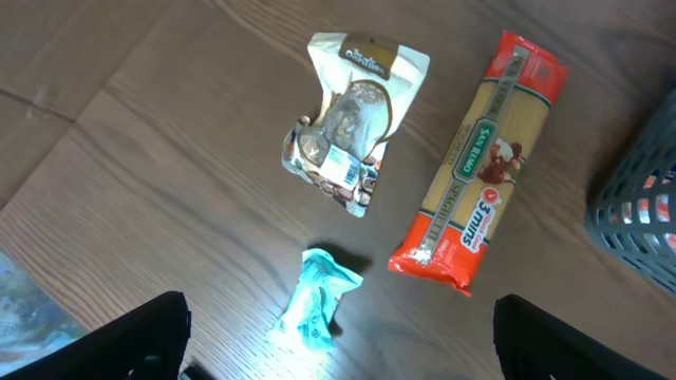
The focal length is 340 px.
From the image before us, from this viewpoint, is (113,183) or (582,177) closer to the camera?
(582,177)

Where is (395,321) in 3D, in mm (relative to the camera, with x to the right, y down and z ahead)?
(65, 155, 407)

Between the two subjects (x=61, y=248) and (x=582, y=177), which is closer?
(x=582, y=177)

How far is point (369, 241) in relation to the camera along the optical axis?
1.388 feet

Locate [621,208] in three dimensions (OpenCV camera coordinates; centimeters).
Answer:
(26.7, 1.7, 32.2)

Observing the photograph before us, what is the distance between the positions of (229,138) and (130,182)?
149 mm

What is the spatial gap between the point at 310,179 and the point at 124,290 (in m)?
0.286

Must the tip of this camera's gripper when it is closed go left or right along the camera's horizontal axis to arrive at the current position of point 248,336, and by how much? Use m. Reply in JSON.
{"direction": "left", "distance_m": 0.112}

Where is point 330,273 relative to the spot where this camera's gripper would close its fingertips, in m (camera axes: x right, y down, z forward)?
(-0.011, 0.058, 0.283)

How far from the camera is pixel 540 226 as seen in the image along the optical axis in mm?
407

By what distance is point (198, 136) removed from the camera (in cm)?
46.4

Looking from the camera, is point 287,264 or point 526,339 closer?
point 526,339

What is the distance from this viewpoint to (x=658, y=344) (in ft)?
1.241

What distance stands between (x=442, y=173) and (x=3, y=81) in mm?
530

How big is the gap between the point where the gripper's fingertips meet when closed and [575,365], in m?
0.055

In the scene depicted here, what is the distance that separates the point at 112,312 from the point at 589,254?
0.596m

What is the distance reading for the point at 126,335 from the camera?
69 mm

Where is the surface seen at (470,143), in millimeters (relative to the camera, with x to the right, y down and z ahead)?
(152, -56, 400)

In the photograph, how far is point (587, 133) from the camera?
419 mm

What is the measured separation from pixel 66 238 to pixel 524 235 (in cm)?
59.5

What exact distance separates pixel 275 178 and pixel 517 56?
0.332 m

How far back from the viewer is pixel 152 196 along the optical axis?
1.503 ft

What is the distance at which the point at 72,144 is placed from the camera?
0.480 meters

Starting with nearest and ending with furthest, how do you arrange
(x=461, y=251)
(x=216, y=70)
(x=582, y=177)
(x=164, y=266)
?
1. (x=461, y=251)
2. (x=582, y=177)
3. (x=164, y=266)
4. (x=216, y=70)

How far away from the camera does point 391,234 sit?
0.422 metres

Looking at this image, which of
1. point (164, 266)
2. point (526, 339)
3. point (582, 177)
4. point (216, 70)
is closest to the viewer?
point (526, 339)

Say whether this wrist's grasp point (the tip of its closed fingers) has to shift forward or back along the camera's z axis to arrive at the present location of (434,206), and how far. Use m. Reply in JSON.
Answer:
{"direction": "forward", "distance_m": 0.300}
